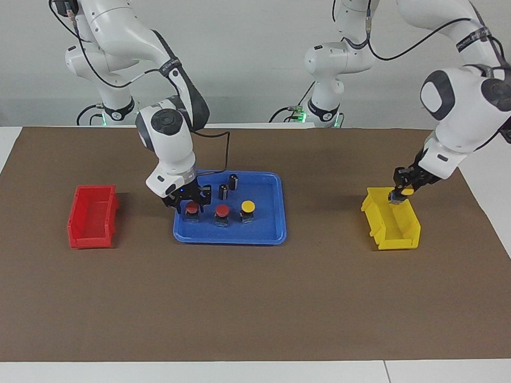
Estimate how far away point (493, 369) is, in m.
0.79
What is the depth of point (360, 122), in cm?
210.0
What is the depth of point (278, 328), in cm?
83.4
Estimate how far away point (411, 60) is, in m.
1.75
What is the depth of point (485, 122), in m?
0.60
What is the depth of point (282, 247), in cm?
96.3
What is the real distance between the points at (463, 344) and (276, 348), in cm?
47.2
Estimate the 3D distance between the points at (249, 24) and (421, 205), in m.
1.10
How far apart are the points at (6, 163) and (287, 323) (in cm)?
104.6
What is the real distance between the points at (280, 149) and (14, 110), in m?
1.62
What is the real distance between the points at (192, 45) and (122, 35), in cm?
98.7
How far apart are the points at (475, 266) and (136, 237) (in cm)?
99.1
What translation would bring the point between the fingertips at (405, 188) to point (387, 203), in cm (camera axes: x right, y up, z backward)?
3.2, -4.6, -15.9
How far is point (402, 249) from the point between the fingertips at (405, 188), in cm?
19.2
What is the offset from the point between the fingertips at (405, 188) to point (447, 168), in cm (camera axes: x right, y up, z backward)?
-3.3, 3.9, 21.3
